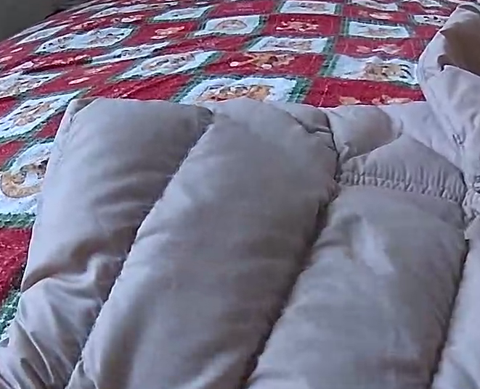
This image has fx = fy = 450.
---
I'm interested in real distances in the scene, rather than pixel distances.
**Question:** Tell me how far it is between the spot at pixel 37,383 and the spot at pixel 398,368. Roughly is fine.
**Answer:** 3 in

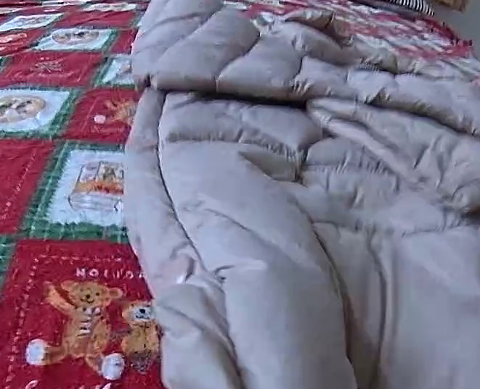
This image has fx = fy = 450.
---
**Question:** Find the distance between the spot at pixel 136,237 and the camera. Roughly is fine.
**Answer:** 7 in

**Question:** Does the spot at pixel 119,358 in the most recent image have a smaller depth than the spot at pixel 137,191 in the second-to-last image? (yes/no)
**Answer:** no

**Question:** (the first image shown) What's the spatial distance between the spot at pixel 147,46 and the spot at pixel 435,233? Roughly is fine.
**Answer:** 17 in

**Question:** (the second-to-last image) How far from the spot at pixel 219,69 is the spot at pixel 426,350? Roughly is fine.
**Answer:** 12 in

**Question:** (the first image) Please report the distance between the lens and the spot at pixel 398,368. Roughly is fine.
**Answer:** 3 in

